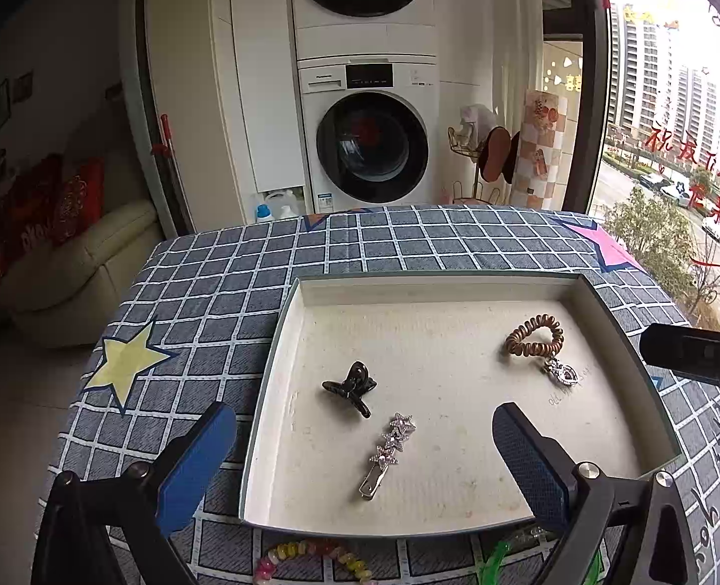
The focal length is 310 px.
Range to the spot at <288, 553>? I need it in mm. Reply in plain English.
Answer: Looks like 124 mm.
What is the depth value of the spot at <525, 123>? I need it in mm. Reply in plain English.
Answer: It's 849 mm away.
Need to know if the tray at <281, 324> is further from the camera than the spot at <180, 465>. Answer yes or no.
Answer: Yes
What is the distance between the spot at <386, 390> and the tray at <281, 324>, measured point to point? I need it in mm. Reply in plain English.
Answer: I'd say 95 mm.
